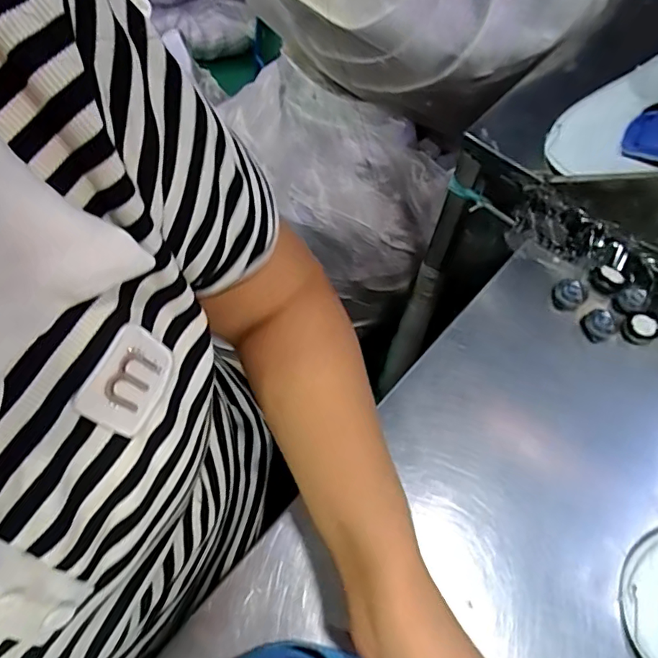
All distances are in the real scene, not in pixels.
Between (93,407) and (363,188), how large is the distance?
58.6cm

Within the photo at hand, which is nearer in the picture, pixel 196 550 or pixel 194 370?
pixel 194 370

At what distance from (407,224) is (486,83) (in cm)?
20.4

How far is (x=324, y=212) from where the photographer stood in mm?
732

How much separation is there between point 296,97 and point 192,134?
533 mm

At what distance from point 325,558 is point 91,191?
303 millimetres

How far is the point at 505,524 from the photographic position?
1.275 feet

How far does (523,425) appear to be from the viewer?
42.4 centimetres

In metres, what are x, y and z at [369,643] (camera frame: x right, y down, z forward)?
(0.021, 0.161, 0.264)

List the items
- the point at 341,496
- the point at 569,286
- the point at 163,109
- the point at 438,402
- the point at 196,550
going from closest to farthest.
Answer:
the point at 163,109 < the point at 341,496 < the point at 196,550 < the point at 438,402 < the point at 569,286

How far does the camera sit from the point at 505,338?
46.3cm

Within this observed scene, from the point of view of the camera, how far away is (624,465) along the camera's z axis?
0.41 metres

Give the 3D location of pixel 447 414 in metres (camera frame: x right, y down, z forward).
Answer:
(0.098, 0.070, 0.425)

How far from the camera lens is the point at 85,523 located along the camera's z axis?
0.20m

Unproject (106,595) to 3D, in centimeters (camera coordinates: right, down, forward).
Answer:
(-9.9, 11.8, 22.6)

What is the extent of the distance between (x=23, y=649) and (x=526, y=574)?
319mm

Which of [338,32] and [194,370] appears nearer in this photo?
[194,370]

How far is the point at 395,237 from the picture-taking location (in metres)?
0.75

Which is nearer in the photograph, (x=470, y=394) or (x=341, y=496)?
(x=341, y=496)

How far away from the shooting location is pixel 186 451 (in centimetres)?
24.0

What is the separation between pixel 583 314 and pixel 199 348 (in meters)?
0.38

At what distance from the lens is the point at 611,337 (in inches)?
18.14

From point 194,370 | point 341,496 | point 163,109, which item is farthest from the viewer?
point 341,496
